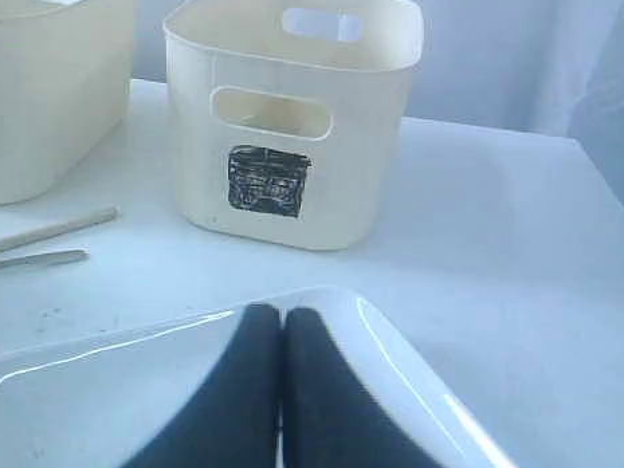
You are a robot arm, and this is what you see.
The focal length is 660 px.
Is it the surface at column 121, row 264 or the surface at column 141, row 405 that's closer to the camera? The surface at column 141, row 405.
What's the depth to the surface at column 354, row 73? 38.6 cm.
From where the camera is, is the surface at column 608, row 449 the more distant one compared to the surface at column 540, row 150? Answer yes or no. No.
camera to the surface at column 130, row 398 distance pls 36.0 cm.
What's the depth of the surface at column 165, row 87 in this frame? 74.3 cm.
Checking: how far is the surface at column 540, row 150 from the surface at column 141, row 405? 50.2 cm.
